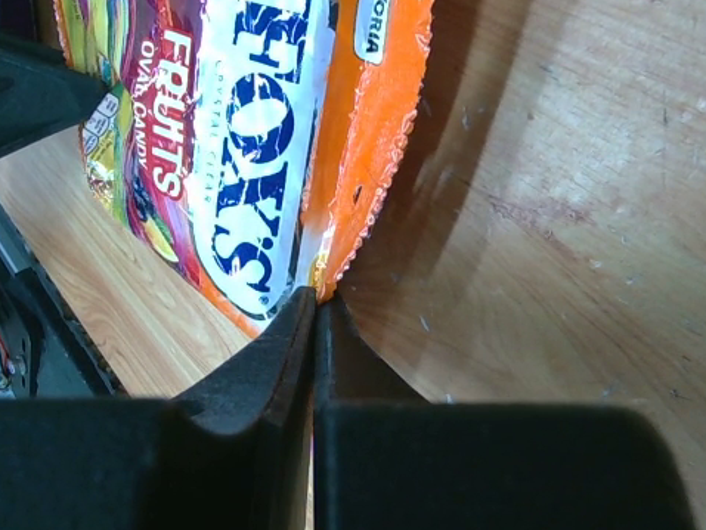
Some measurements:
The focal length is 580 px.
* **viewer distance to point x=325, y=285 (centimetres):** 14
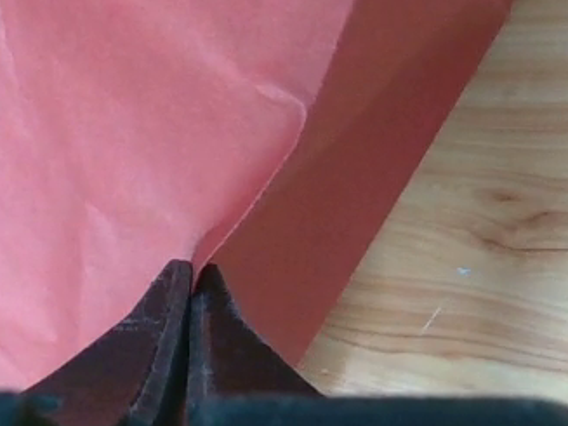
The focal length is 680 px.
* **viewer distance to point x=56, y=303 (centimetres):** 19
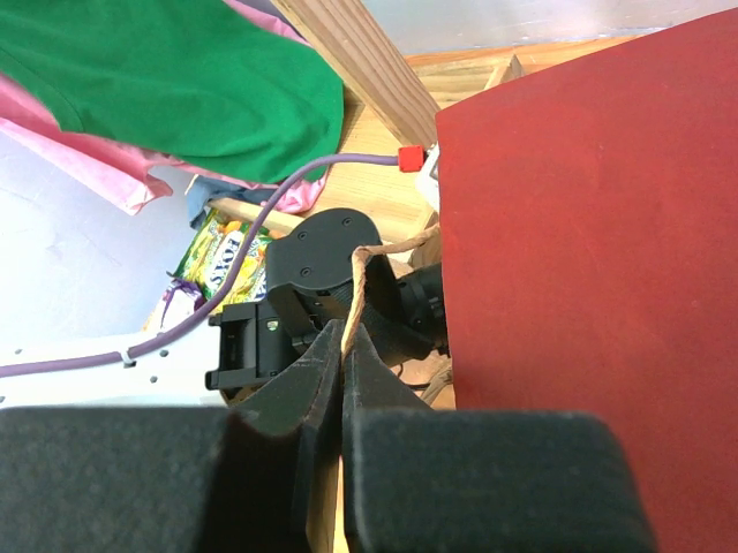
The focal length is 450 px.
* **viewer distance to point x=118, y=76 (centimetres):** 56
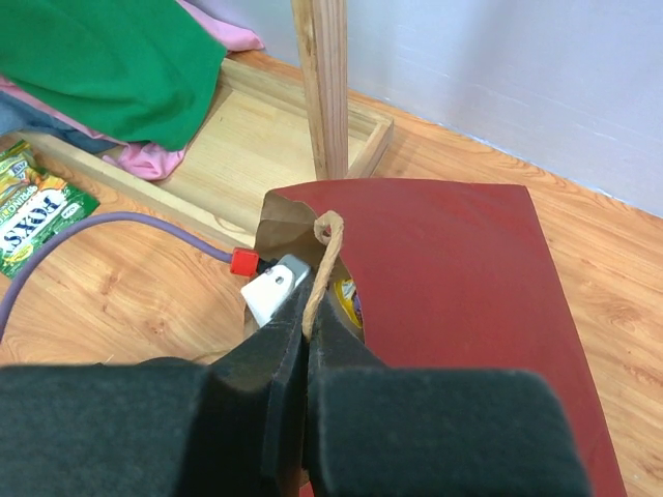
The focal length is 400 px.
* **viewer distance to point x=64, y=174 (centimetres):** 57
